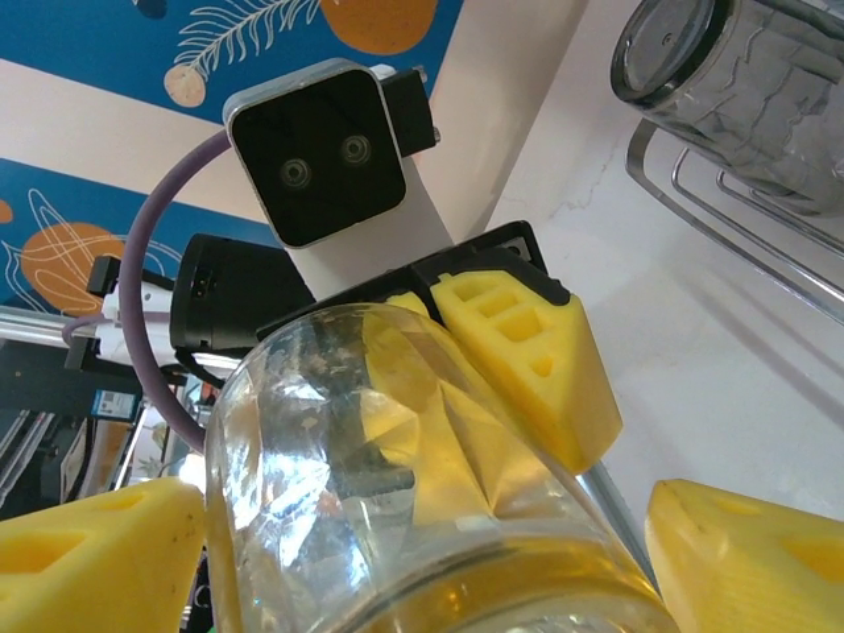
**Question:** What's the left-right, up-down, front-back correction to get the jaws on the grey cup at x=739, y=66, in metres?
**Answer:** Right 0.128 meters, up 0.069 meters, forward 0.167 meters

